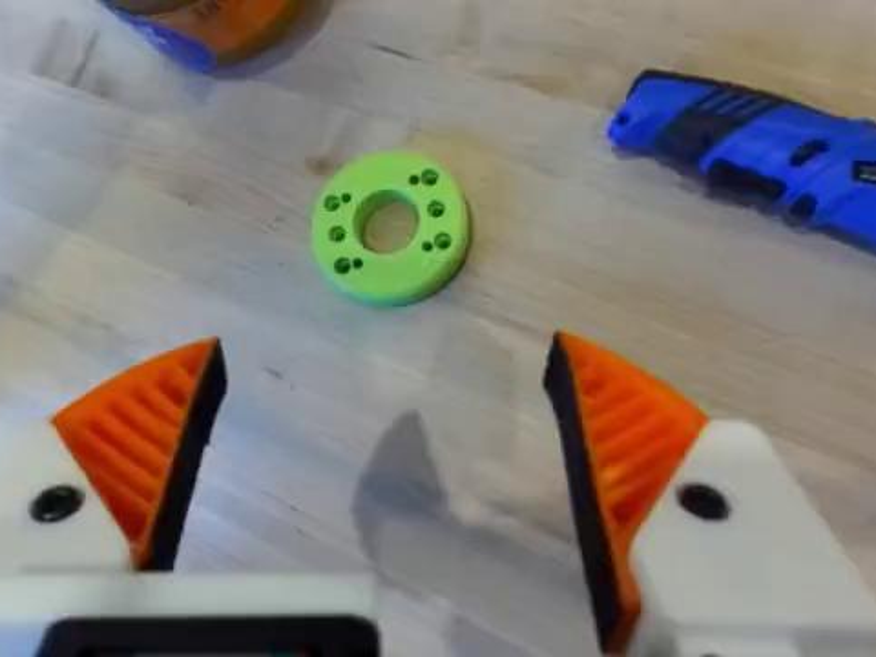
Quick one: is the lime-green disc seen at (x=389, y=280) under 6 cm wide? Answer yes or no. No
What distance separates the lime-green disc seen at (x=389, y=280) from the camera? 367 mm, roughly.
